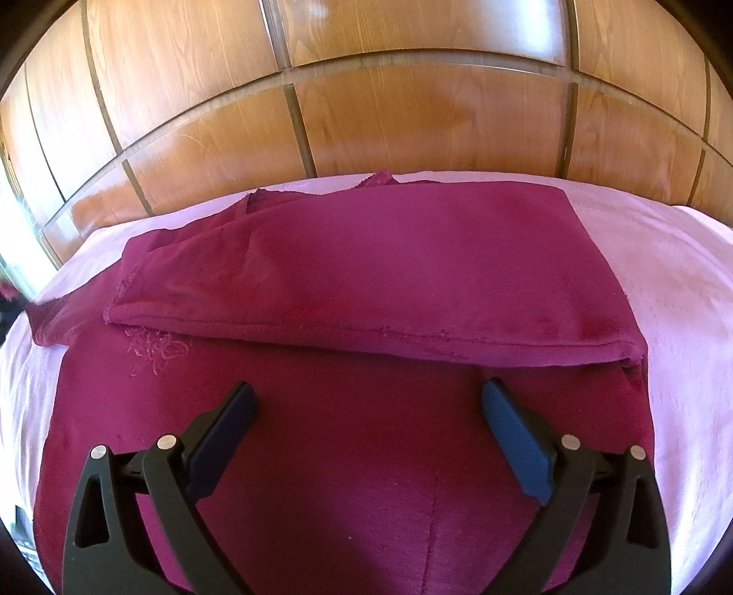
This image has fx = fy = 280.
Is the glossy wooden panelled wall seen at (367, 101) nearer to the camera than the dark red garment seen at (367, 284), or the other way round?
I'd say the dark red garment.

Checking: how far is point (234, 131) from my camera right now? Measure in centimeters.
Around 33.0 cm.

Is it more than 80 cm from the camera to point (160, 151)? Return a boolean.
False

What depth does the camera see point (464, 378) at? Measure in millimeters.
Around 108 mm.

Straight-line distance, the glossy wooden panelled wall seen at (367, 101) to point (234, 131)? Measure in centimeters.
Estimated: 20.3 cm.

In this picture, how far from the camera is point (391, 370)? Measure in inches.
The camera is 4.5 in from point (391, 370).

